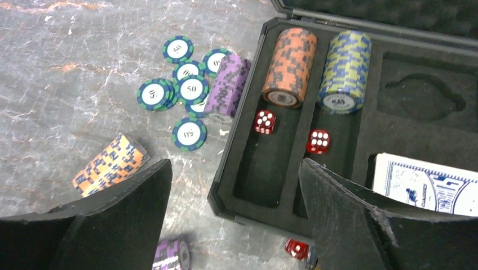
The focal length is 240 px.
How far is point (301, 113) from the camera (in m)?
0.22
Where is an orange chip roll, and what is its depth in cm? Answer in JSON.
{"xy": [284, 89], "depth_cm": 21.1}
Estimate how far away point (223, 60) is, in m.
0.27
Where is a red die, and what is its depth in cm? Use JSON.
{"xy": [264, 121], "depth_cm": 22.6}
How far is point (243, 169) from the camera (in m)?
0.22
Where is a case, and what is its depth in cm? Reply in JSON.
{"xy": [415, 120], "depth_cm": 20.9}
